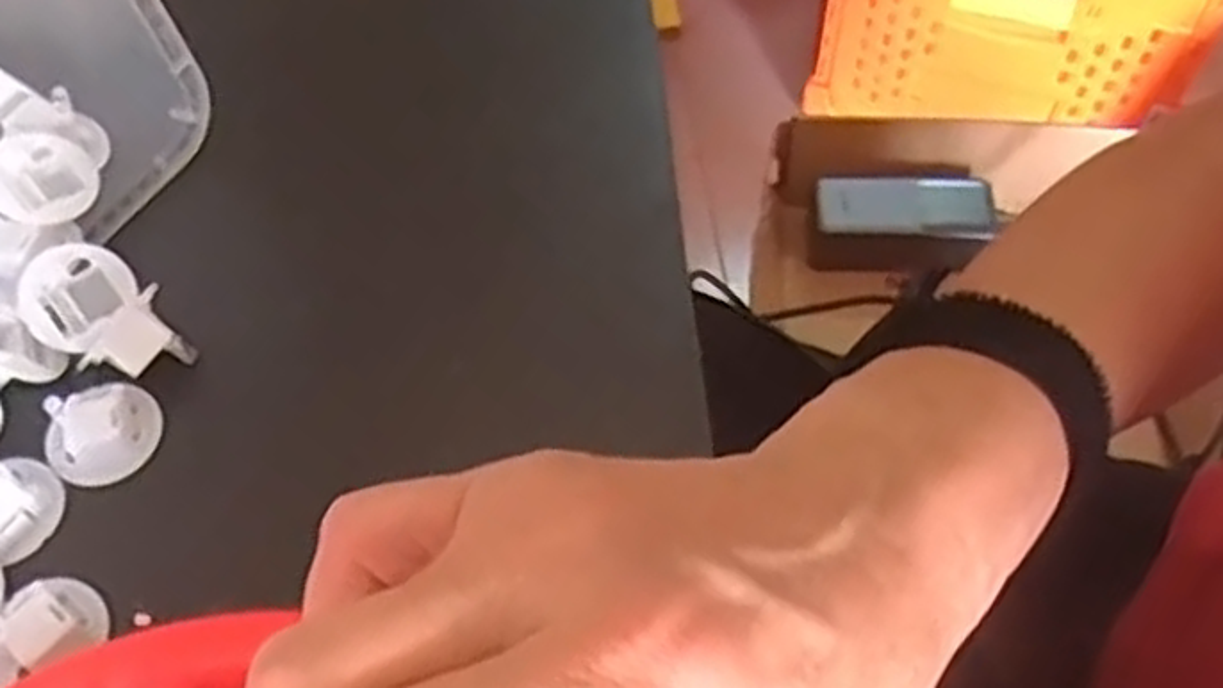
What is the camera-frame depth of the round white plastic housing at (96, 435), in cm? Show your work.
Edge pixels: (44, 434), (163, 434)
Physical size parallel to the image plane ~ 3.5 cm
Size in pixels = 163 - 44 = 119 px
Focal length ~ 1150 px
Distance = focal length * physical size / size in pixels = 1150 * 3.5 / 119 = 33.8 cm
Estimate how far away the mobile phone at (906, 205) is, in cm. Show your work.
Edge pixels: (815, 201), (995, 209)
Physical size parallel to the image plane ~ 13.1 cm
Size in pixels = sqrt((995 - 815)**2 + (209 - 201)**2) = 180 px
Distance = focal length * physical size / size in pixels = 1150 * 13.1 / 180 = 83.7 cm
